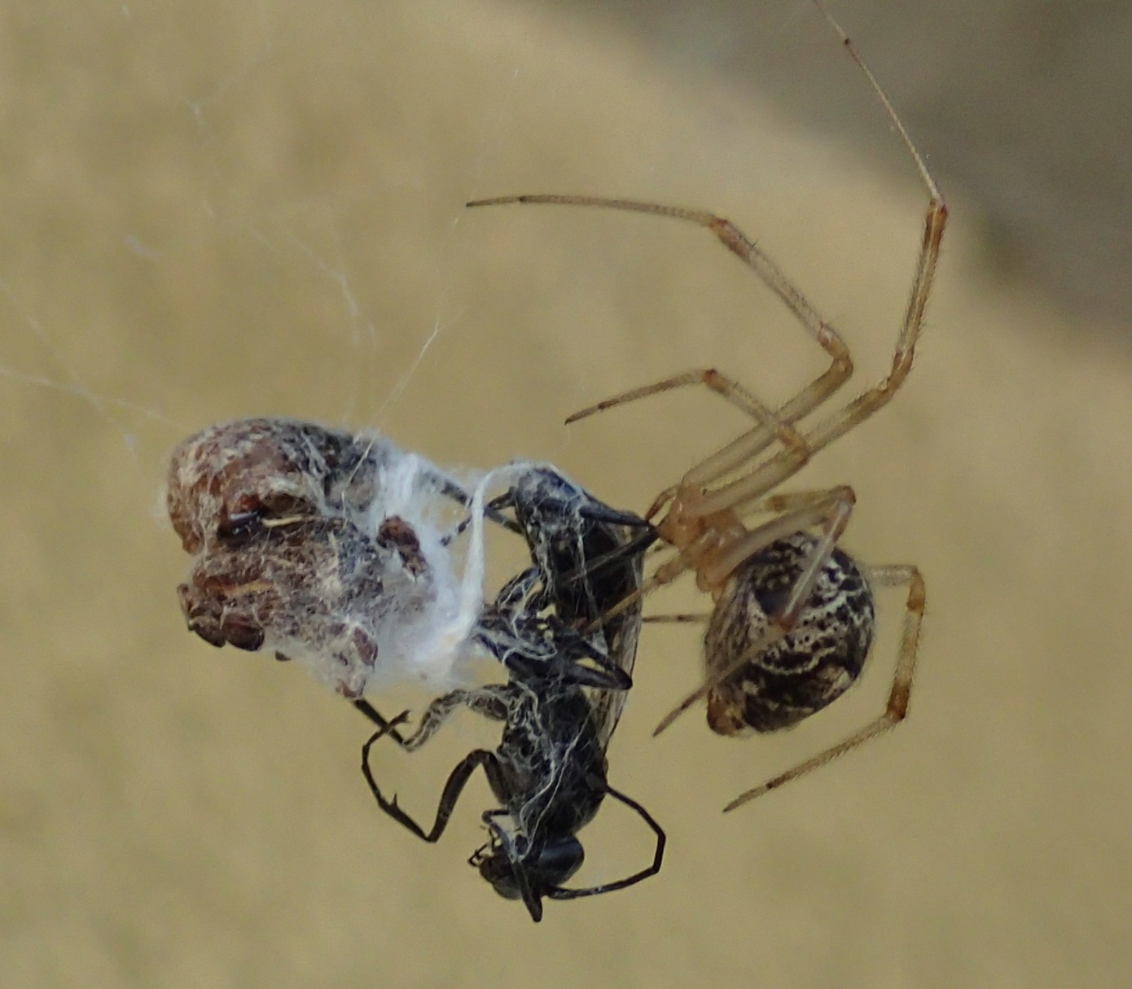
If I'm looking through this camera, how far away is the spider seen at 796,542? Use a full sentence.
=> Along the camera's viewing axis, the spider seen at 796,542 is 0.029m out.
Roughly how far is the black wasp seen at 548,695 from the spider seen at 796,542 in the actual scene? Use a full sentence.
=> Going straight from the black wasp seen at 548,695 to the spider seen at 796,542 covers 0.006m.
Depth to the black wasp seen at 548,695, please. Use a full sentence.
=> The black wasp seen at 548,695 has a depth from the camera of 0.027m.
Quick one: depth of the surface at 736,687? Use a full sentence.
=> Judging by eye, the surface at 736,687 is 0.029m from the camera.
please estimate depth for the surface at 397,627
Use a full sentence.
=> In camera coordinates, the surface at 397,627 has a depth of 0.026m.
how far away is the surface at 594,547 from the camera in this shot
Use a full sentence.
=> The range from the camera to the surface at 594,547 is 0.027m.
